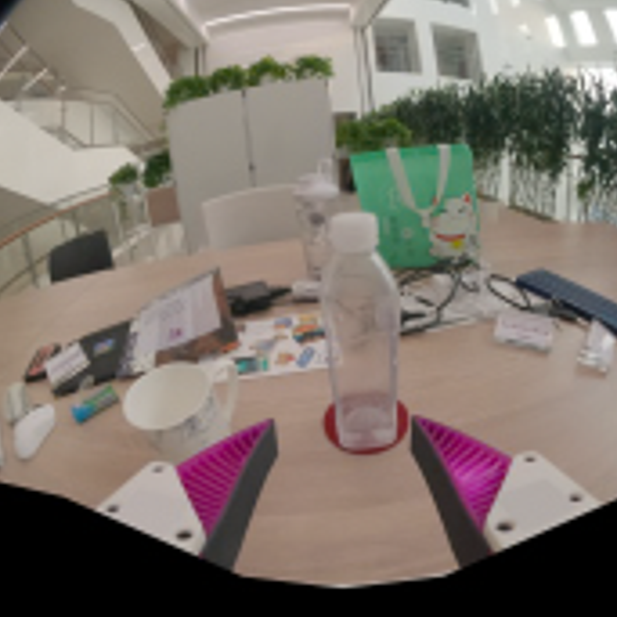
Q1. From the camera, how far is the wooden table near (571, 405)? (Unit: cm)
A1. 25.1 centimetres

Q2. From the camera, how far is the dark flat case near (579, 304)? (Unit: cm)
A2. 39.2 centimetres

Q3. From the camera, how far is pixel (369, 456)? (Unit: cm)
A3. 27.0 centimetres

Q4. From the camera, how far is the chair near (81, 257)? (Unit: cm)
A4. 131.3 centimetres

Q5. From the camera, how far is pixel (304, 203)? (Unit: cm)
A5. 56.1 centimetres

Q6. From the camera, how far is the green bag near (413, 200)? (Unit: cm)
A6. 56.7 centimetres

